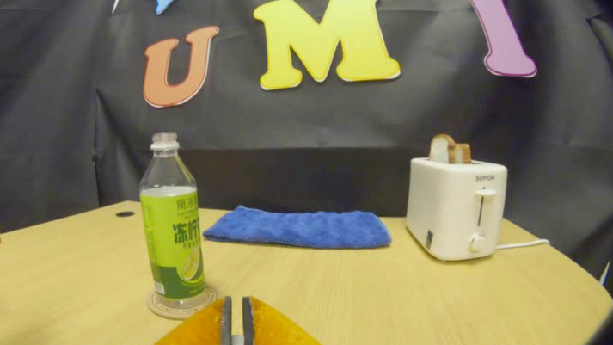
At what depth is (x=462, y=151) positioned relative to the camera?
43.5 centimetres

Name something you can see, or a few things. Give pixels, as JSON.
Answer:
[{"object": "water bottle", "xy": [172, 219]}]

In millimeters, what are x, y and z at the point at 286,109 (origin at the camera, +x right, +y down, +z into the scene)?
(-45, -179, 677)

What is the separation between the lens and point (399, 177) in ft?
2.018

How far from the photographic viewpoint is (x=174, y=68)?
775mm

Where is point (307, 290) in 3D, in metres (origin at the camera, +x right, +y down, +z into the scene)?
(0.008, 0.168, 0.321)

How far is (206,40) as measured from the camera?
29.08 inches

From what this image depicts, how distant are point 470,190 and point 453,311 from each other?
197 millimetres

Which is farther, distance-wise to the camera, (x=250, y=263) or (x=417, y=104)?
(x=417, y=104)

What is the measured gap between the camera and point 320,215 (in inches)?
24.06

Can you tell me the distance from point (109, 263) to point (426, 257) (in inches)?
20.49

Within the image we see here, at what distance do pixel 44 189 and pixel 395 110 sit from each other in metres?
1.202

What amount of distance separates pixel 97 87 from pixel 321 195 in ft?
3.431

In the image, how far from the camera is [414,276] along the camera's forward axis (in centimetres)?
34.8

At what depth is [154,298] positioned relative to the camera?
0.835 feet

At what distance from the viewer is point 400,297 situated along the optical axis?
29.4 centimetres

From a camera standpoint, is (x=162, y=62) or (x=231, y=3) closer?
(x=231, y=3)

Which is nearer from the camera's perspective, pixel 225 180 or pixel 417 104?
pixel 417 104
